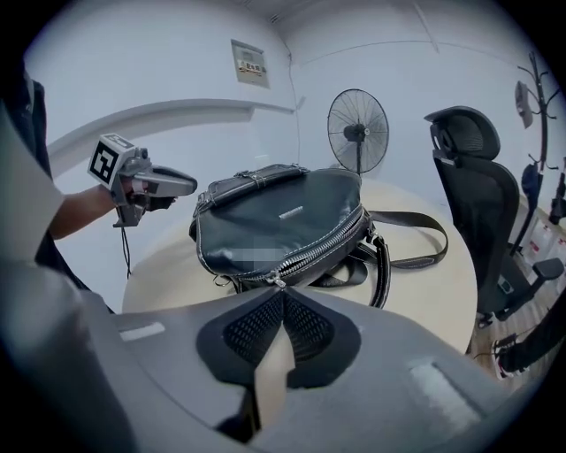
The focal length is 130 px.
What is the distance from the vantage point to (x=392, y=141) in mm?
976

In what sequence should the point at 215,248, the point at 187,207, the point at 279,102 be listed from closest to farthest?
the point at 215,248 < the point at 187,207 < the point at 279,102

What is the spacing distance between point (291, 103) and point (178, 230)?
5.872 ft

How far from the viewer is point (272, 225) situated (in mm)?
149

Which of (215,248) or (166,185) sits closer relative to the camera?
(215,248)

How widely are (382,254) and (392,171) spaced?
4.922ft

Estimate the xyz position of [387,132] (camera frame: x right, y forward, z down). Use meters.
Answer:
(0.880, 0.823, -0.755)

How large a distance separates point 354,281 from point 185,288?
267mm

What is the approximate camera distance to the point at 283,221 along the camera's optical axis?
0.151 meters

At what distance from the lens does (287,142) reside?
1.489 m

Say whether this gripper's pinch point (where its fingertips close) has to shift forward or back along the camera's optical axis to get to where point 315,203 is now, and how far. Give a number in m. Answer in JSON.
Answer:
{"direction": "forward", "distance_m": 0.059}

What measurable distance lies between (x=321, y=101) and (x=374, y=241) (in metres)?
1.776

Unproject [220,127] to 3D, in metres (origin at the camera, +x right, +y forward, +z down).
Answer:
(-0.550, 0.967, -0.826)

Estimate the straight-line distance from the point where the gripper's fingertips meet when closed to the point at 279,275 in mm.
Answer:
9

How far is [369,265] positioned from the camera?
0.176m

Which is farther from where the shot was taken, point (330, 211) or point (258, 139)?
point (258, 139)

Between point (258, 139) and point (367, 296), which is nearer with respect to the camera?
point (367, 296)

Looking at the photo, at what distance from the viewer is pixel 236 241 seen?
0.438 ft

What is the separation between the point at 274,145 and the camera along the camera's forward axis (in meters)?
1.391

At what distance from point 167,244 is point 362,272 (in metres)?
0.491

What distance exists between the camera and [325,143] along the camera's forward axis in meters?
1.403

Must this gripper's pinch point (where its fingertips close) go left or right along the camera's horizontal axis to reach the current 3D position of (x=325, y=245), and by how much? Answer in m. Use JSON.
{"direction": "right", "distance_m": 0.047}

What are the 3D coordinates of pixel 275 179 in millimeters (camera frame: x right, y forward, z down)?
(-15, 248, -82)

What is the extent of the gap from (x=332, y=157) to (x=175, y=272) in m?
1.685

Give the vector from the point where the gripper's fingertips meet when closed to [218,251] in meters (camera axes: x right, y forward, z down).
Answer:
(-0.052, 0.007, -0.026)

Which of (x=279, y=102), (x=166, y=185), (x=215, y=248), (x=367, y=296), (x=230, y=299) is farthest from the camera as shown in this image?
(x=279, y=102)

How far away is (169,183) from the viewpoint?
0.171m
